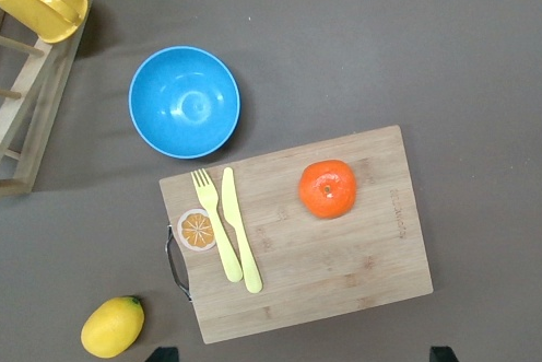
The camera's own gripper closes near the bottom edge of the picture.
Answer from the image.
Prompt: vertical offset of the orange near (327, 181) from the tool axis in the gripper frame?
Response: You'd move 49mm up.

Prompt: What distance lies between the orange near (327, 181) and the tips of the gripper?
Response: Looks like 364mm.

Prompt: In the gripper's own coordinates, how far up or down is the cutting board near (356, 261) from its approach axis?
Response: It's 65mm down.

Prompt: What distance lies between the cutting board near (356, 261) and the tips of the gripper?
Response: Looks like 421mm.

